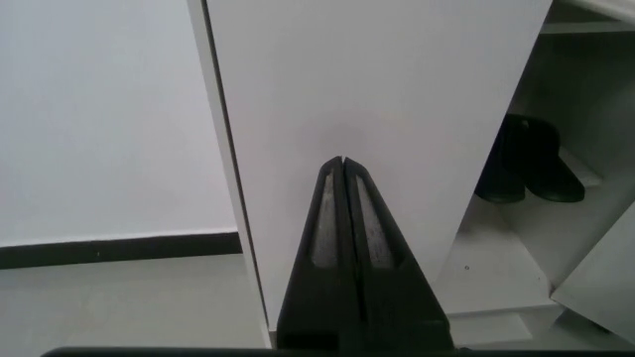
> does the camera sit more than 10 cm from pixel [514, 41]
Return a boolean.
true
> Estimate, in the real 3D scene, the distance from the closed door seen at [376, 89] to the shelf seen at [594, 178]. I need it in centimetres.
35.1
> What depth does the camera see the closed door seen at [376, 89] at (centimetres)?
21.4
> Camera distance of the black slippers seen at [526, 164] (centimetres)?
39.5
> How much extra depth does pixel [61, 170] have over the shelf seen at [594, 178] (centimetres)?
12.7
